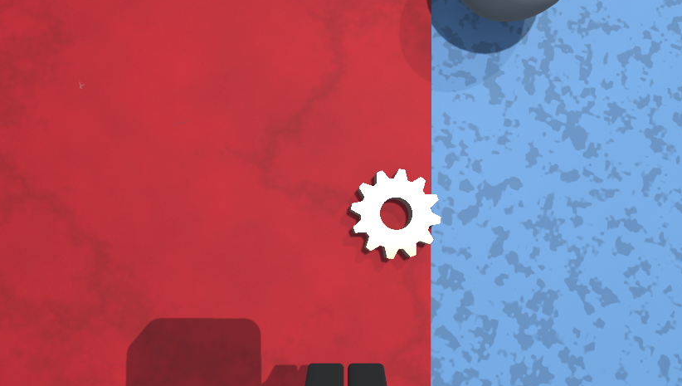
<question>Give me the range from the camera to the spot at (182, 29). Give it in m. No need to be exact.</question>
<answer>0.20 m or so.</answer>
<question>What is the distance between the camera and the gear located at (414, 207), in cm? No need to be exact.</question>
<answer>About 19 cm from the camera.</answer>
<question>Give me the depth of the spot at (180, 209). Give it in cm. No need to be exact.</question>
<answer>Somewhere near 19 cm.</answer>
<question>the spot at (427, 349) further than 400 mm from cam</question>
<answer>No</answer>
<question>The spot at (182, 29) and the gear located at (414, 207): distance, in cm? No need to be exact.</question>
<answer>Estimated: 14 cm.</answer>
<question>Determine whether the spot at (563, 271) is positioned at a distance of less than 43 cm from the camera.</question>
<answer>Yes</answer>
